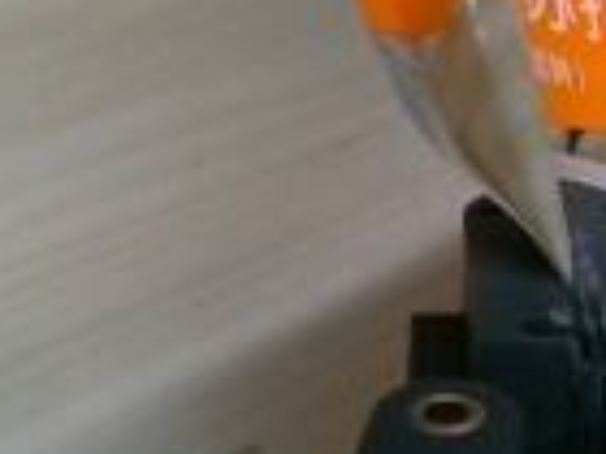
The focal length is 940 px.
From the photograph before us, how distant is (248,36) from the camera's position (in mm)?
248

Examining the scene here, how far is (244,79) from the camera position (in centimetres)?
23.9

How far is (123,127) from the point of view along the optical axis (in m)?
0.229

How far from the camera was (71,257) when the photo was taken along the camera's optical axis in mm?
208

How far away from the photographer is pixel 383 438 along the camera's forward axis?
2.72 inches

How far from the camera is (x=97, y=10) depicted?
249mm

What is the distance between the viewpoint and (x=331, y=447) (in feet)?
0.615

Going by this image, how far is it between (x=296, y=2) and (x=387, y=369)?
0.110 m

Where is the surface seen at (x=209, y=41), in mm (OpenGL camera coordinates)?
(-23, 48, -246)

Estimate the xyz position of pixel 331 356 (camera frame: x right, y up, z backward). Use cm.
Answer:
(0.7, -2.7, -19.8)

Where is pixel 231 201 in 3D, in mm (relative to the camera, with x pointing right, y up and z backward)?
(-15, 6, -219)

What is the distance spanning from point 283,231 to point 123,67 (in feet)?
0.200

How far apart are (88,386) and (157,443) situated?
1.8 centimetres

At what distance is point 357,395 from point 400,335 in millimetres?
17

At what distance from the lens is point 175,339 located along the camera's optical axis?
0.651ft

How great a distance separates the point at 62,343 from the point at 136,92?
0.068m

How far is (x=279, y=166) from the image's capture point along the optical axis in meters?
0.225
